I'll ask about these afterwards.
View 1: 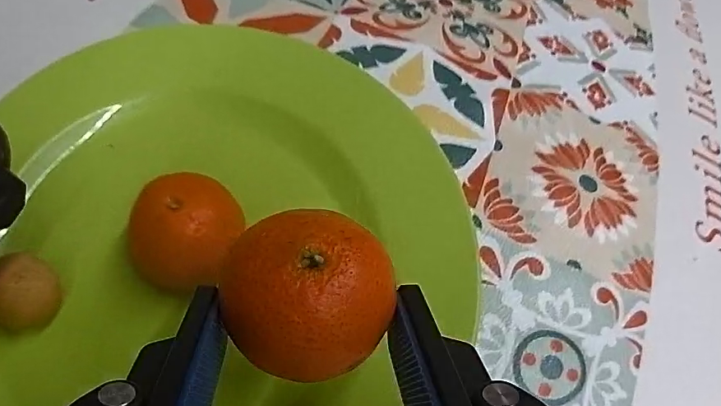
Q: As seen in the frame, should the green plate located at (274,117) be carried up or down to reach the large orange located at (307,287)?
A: Down
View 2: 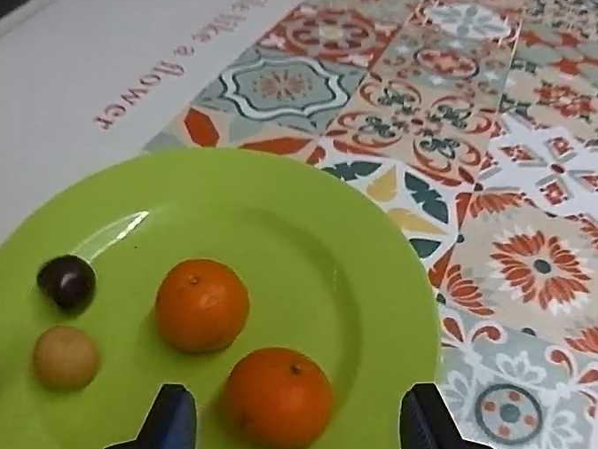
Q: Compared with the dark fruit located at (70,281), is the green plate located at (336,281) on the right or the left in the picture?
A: Right
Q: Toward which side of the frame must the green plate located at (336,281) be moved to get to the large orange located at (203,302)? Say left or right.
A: Left
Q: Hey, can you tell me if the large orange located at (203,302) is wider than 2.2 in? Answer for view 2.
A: No
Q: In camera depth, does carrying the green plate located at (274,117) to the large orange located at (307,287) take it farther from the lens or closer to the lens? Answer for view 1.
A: Closer
